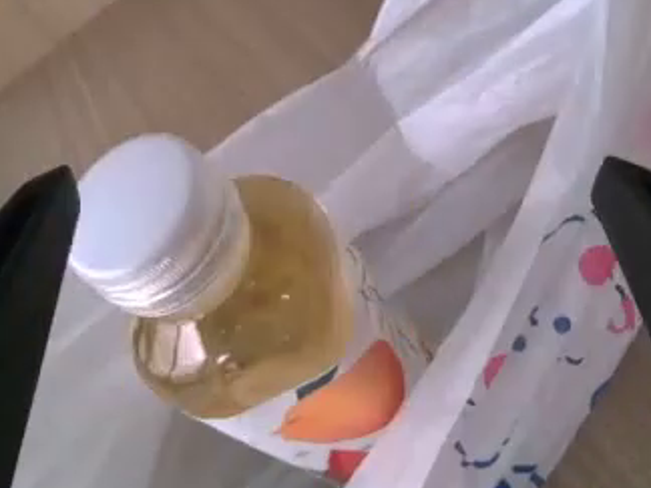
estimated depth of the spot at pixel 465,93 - 25 cm.
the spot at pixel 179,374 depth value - 15 cm.
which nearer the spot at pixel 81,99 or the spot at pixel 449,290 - The spot at pixel 449,290.
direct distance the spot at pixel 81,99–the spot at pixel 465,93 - 32 cm.
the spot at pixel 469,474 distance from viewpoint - 18 cm.
